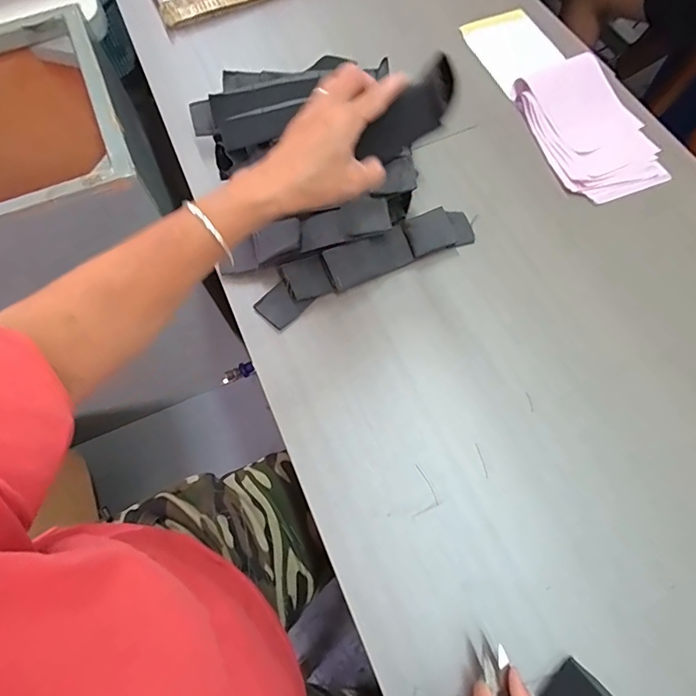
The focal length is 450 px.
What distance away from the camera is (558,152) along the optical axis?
56.6 centimetres

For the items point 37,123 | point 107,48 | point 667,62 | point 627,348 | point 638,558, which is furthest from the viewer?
point 107,48

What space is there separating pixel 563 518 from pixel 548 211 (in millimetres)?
343

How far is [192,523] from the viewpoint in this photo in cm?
48.3

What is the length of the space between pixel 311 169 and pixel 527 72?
435 millimetres

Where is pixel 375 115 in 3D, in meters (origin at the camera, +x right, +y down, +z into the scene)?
(0.022, -0.184, 0.357)

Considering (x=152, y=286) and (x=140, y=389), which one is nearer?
(x=152, y=286)

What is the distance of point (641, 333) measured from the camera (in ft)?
1.476

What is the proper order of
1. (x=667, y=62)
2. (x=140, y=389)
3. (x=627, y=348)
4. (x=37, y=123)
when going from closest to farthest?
1. (x=627, y=348)
2. (x=37, y=123)
3. (x=140, y=389)
4. (x=667, y=62)

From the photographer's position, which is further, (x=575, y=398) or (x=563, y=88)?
(x=563, y=88)

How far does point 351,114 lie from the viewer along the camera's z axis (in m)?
0.340

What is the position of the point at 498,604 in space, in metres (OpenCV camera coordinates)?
(0.128, 0.218, 0.384)

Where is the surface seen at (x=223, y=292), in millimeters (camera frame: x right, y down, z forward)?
(-144, -64, 520)

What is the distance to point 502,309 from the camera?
0.499 m

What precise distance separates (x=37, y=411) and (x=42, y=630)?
114 millimetres

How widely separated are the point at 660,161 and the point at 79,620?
703mm

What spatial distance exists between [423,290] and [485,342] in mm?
89

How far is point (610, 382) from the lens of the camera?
0.446m

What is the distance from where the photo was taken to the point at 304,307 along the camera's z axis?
50.1 cm

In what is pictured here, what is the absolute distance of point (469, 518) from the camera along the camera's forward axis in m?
0.433

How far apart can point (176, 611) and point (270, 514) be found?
274 millimetres

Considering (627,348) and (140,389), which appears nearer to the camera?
(627,348)

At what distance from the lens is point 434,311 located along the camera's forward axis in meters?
0.504
